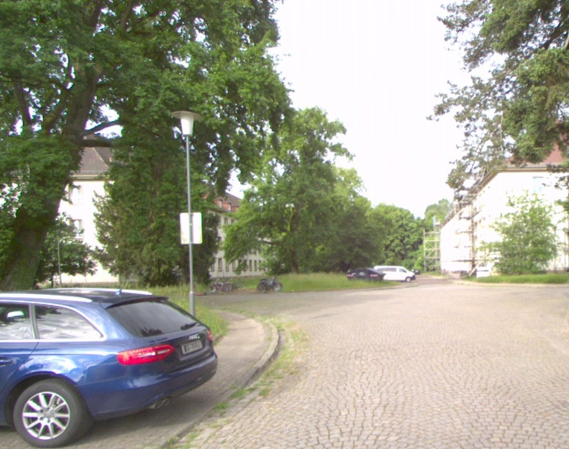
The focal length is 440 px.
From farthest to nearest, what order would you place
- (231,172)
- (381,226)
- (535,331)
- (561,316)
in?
(381,226) → (231,172) → (561,316) → (535,331)

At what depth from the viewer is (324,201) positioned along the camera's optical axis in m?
54.5

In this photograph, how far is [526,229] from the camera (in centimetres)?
4141

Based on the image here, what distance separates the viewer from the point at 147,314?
559 centimetres

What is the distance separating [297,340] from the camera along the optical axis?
11242mm

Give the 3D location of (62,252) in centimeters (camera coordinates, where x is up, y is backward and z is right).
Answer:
(-256, -4173, -1655)

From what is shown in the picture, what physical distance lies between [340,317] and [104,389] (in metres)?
11.3

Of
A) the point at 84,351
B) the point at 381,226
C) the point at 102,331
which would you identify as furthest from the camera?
the point at 381,226

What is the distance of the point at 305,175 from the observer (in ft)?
181

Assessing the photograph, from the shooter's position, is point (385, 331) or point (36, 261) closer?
point (385, 331)

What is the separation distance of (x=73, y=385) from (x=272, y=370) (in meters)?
3.67

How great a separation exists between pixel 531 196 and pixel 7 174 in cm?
3635

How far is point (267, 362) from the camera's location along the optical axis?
329 inches

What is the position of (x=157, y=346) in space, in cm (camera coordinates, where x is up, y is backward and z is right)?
(-130, -509, -124)

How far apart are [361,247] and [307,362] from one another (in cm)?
6151

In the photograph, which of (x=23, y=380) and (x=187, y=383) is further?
(x=187, y=383)

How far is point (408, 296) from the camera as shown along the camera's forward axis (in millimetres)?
23181

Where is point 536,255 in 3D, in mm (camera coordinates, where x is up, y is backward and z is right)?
(-2458, -34369, 22084)

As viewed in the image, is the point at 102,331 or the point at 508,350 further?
the point at 508,350

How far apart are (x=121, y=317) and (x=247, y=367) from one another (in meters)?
3.41

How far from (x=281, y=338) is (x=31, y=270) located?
601 inches

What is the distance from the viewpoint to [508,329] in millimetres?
10032

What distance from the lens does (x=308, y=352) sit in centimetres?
952
